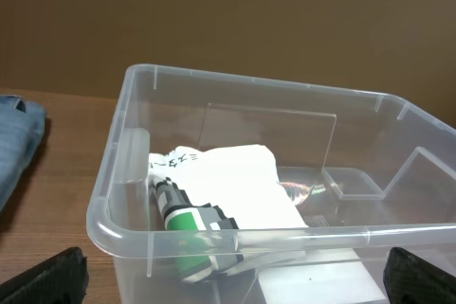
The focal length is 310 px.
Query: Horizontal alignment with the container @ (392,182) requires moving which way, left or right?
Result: right
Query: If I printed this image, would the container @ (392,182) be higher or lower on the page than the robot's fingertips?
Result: higher
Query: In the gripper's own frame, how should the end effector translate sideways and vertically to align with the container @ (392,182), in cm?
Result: right: 22.1, down: 15.8
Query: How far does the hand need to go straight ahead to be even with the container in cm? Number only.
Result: 30.8
